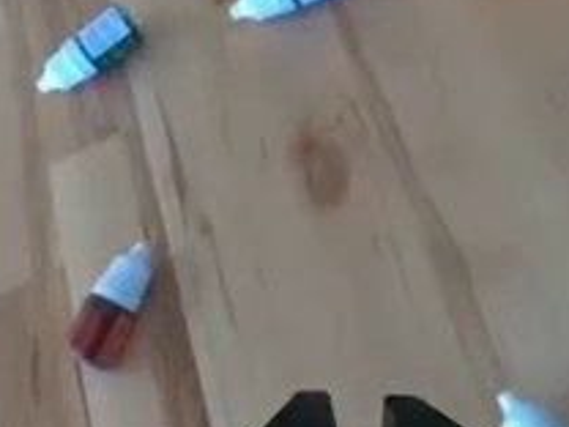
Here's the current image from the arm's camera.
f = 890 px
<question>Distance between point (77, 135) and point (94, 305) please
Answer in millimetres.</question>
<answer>The distance is about 91 millimetres.</answer>
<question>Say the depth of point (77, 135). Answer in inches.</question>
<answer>14.7 inches or so.</answer>
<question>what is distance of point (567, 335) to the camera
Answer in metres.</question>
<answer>Roughly 0.267 metres from the viewpoint.</answer>
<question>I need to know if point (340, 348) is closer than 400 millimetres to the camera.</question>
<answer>yep</answer>
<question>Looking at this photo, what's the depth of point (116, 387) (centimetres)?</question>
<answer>The depth is 31.3 centimetres.</answer>
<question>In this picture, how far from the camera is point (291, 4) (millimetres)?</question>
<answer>About 350 millimetres from the camera.</answer>
